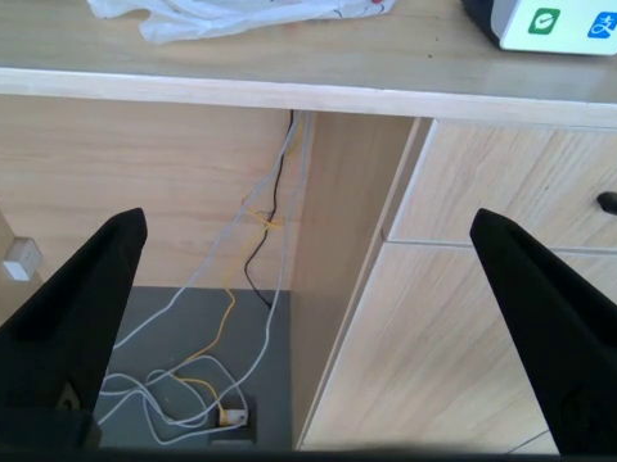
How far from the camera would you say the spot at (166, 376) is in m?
Approx. 1.053 meters
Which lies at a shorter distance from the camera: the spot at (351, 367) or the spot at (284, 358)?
The spot at (351, 367)
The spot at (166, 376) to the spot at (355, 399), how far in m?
Approx. 0.610 meters
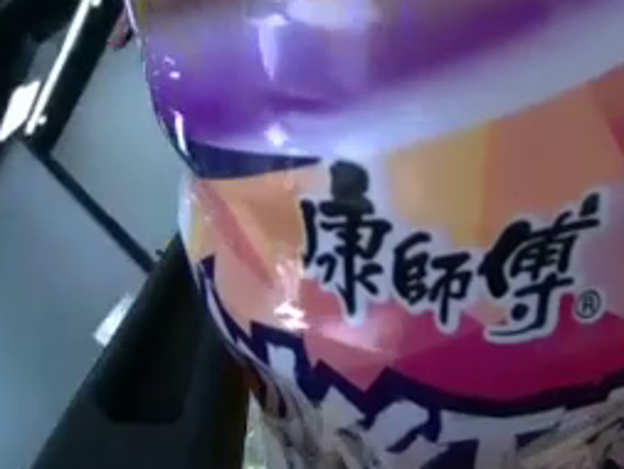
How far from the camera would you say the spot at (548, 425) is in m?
Approx. 0.074 meters
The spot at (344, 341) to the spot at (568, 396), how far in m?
Approx. 0.021 meters
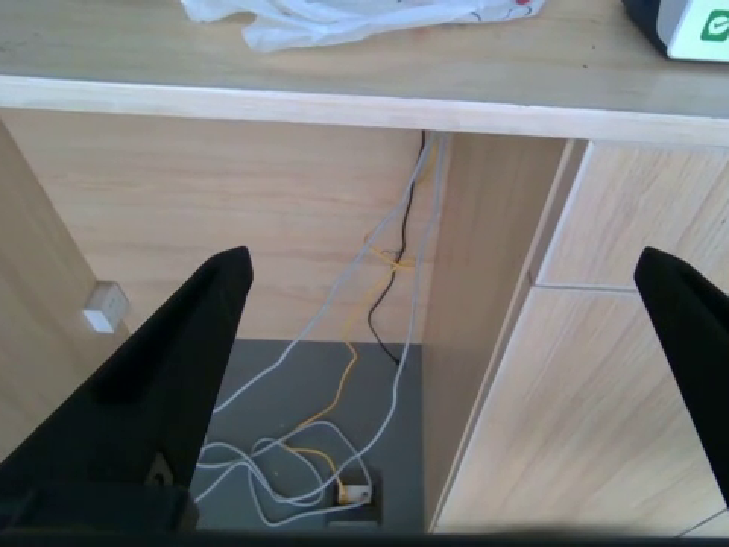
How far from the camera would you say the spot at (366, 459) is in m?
Approx. 1.079 meters
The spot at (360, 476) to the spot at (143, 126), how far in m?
Approx. 0.788 meters
